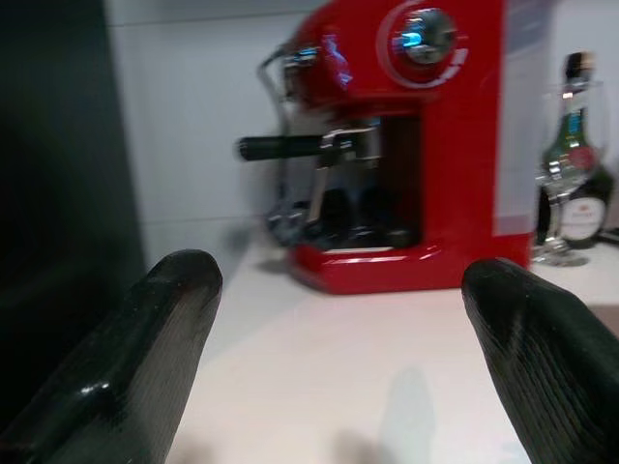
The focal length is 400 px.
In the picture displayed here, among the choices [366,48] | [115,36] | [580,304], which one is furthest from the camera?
[115,36]

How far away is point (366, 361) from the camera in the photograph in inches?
10.54

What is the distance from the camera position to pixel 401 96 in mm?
353

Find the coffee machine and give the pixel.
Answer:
[406,146]

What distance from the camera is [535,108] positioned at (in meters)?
0.361

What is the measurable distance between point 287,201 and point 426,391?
0.846ft

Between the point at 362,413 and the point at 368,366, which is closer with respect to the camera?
the point at 362,413

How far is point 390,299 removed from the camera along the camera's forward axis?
0.373 metres

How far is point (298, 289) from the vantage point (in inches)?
16.17

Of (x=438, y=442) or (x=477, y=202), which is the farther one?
(x=477, y=202)

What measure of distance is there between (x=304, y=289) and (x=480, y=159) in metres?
0.213

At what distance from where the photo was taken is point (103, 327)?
65 millimetres

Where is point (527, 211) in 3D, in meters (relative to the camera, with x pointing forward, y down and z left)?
(0.378, -0.023, -0.212)

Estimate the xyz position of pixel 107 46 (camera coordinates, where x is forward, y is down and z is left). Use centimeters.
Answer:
(48.8, -23.6, 25.3)

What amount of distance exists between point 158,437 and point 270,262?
435 millimetres

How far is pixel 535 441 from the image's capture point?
0.071m

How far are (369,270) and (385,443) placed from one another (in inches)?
7.97

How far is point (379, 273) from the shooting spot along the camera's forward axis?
0.384 metres
